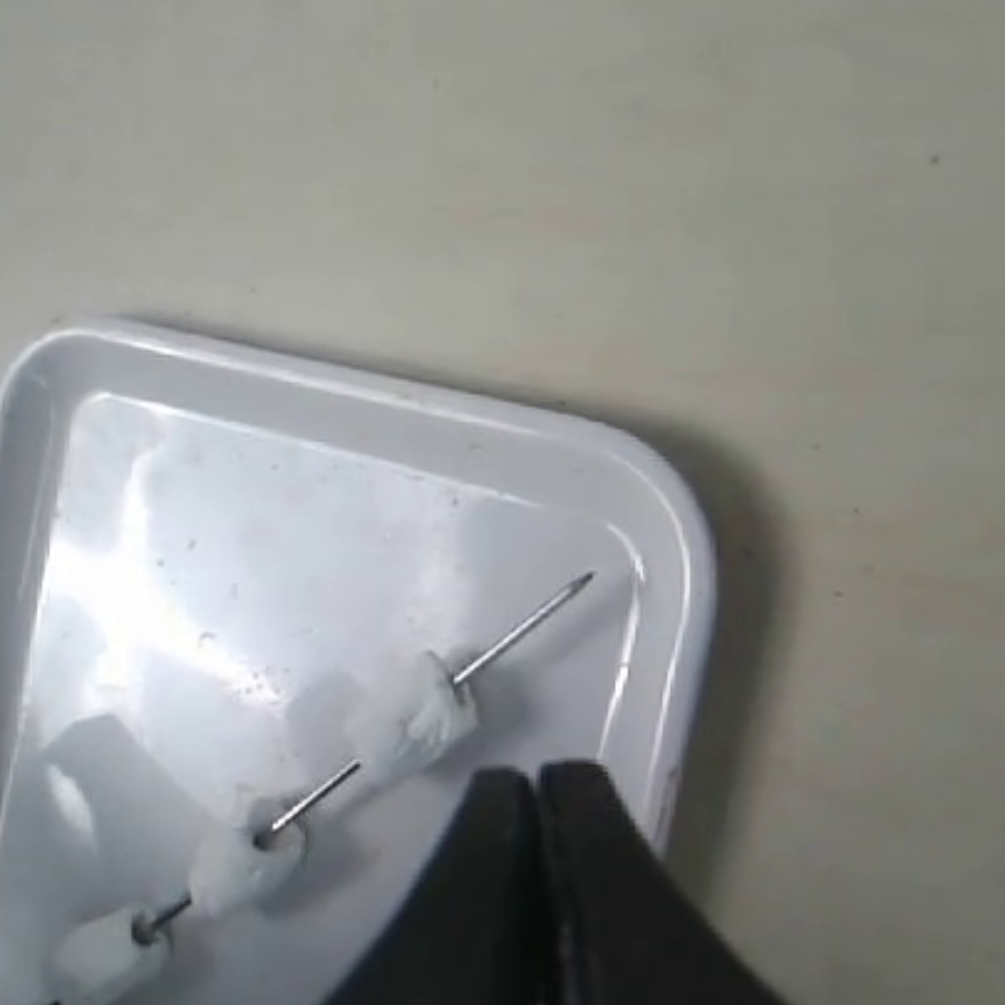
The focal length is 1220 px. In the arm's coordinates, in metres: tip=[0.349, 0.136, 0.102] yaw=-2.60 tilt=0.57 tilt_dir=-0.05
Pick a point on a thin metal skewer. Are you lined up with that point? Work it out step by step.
Thin metal skewer: at (145, 929)
Going straight down, the gripper lands at: (826, 687)
Offset right in the picture ≈ -0.161 m
Offset up in the picture ≈ -0.074 m
Picture right, in the arm's axes = (cos(yaw), sin(yaw)) = (cos(-2.60), sin(-2.60)) = (-0.857, -0.516)
Picture up, in the arm's axes = (-sin(yaw), cos(yaw)) = (0.516, -0.857)
Move = offset right · picture right + offset up · picture up = -0.161 · (-0.857, -0.516) + (-0.074) · (0.516, -0.857) = (0.100, 0.146) m
Target = tip + move = (0.349, 0.136) + (0.100, 0.146) = (0.449, 0.282) m
Length of the move = √(0.100² + 0.146²) = 0.177 m
Lined up (within 0.02 m)? 0.177 ≥ 0.02, so no
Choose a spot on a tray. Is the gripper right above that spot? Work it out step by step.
Tray: at (227, 529)
Going straight down, the gripper lands at: (826, 687)
Offset right in the picture ≈ -0.142 m
Offset up in the picture ≈ 0.024 m
Picture right, in the arm's axes = (cos(yaw), sin(yaw)) = (cos(-2.60), sin(-2.60)) = (-0.857, -0.516)
Picture up, in the arm's axes = (-sin(yaw), cos(yaw)) = (0.516, -0.857)
Move = offset right · picture right + offset up · picture up = -0.142 · (-0.857, -0.516) + 0.024 · (0.516, -0.857) = (0.134, 0.053) m
Target = tip + move = (0.349, 0.136) + (0.134, 0.053) = (0.483, 0.189) m
Length of the move = √(0.134² + 0.053²) = 0.144 m
Lined up (within 0.02 m)? 0.144 ≥ 0.02, so no
